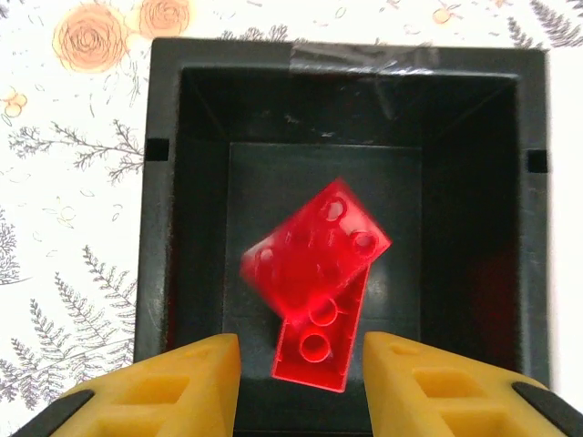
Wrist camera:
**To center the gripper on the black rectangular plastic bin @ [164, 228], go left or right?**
left

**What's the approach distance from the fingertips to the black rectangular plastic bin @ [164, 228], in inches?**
about 0.8 in

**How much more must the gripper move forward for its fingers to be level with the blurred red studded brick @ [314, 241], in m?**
about 0.053 m

